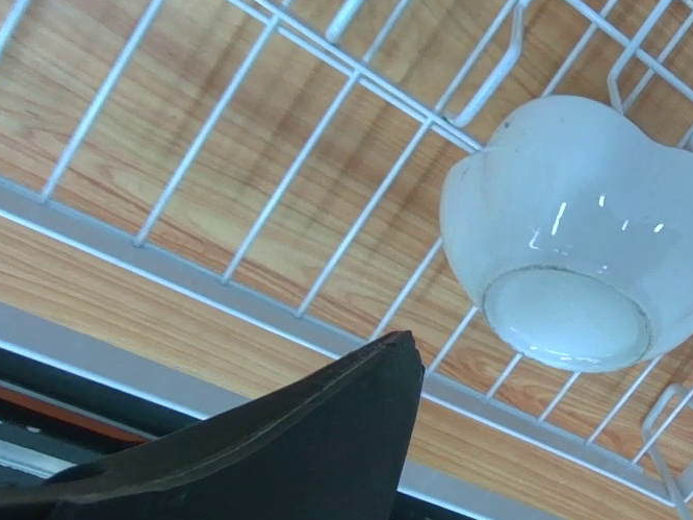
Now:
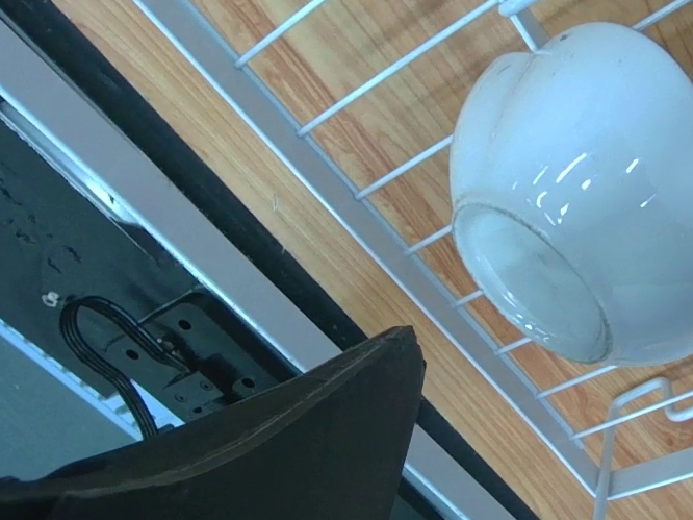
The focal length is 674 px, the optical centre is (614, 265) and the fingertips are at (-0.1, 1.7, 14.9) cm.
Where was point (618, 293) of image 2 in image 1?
[641, 285]
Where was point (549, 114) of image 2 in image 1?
[528, 181]
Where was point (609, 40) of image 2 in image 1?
[546, 109]
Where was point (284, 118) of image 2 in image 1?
[281, 308]
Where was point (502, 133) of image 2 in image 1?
[495, 213]
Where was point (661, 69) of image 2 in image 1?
[597, 111]
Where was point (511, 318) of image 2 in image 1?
[555, 364]
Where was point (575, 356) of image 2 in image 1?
[623, 362]
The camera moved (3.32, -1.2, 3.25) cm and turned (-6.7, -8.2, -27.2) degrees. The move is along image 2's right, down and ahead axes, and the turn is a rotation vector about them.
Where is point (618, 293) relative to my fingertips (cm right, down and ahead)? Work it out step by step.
In image 1: (641, 285)
Lens distortion: small
Without the rotation = (641, 285) rotated by (6.7, 8.2, 27.2) degrees = (742, 242)
Shift in x = 742 - 618 = 124 px
Pixels from centre = 742 - 614 = 128 px
Depth = (focal length * move right - pixels from centre * move ahead) / shift = (674 * 3.32 - 128 * 3.25) / 124 = (2237.68 - 416) / 124 = 1821.68 / 124 = 14.7 cm
Right of the camera = (x - centre x) * depth / focal length = (618 - 614) * 14.7 / 674 = 0.1 cm
Down from the camera = (y - centre y) * depth / focal length = (293 - 265) * 14.7 / 674 = 0.6 cm
From the fingertips = (right, down, depth) - fingertips = (0.1, 0.6, 14.7) - (-0.1, 1.7, 14.9) = (0.2, -1.1, -0.2) cm
If I closed now, would that point be between the fingertips? maybe
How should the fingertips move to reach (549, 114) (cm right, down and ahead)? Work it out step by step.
In image 1: (528, 181)
Lens distortion: small
Without the rotation = (528, 181) rotated by (6.7, 8.2, 27.2) degrees = (688, 94)
Shift in x = 688 - 549 = 139 px
Pixels from centre = 688 - 614 = 74 px
Depth = (focal length * move right - pixels from centre * move ahead) / shift = (674 * 3.32 - 74 * 3.25) / 139 = (2237.68 - 240.5) / 139 = 1997.18 / 139 = 14.4 cm
Right of the camera = (x - centre x) * depth / focal length = (549 - 614) * 14.4 / 674 = -1.4 cm
Down from the camera = (y - centre y) * depth / focal length = (114 - 265) * 14.4 / 674 = -3.2 cm
From the fingertips = (right, down, depth) - fingertips = (-1.4, -3.2, 14.4) - (-0.1, 1.7, 14.9) = (-1.3, -4.9, -0.5) cm
If I closed now, would that point be between the fingertips? no
